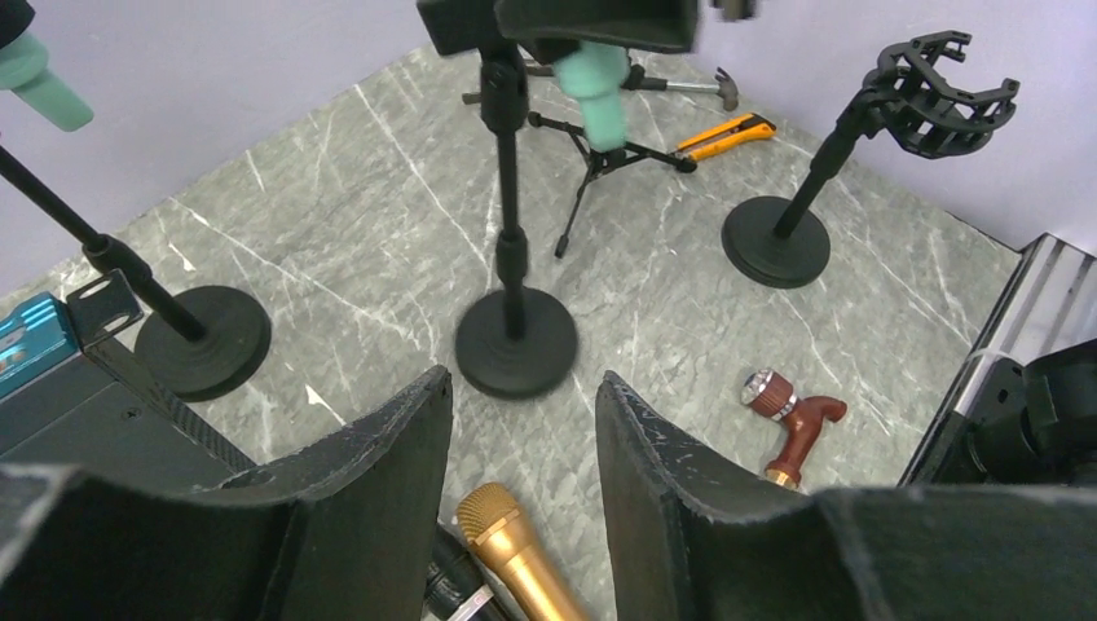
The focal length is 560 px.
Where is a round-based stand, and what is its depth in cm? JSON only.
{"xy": [783, 264], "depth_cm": 55.3}
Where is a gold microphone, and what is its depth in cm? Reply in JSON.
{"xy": [497, 529], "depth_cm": 39.0}
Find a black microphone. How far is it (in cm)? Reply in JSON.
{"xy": [446, 578], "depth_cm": 37.7}
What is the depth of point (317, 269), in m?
0.539
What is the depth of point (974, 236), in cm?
60.2
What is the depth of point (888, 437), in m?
0.486
